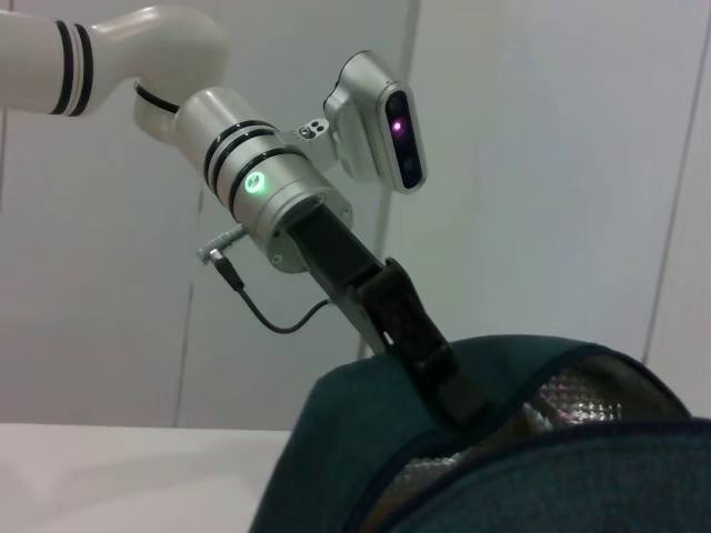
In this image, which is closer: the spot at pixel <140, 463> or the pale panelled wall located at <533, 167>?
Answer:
I'd say the spot at pixel <140, 463>.
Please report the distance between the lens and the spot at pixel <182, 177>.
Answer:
The depth is 128.7 centimetres.
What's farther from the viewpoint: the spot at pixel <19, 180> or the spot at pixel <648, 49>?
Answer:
It's the spot at pixel <19, 180>.
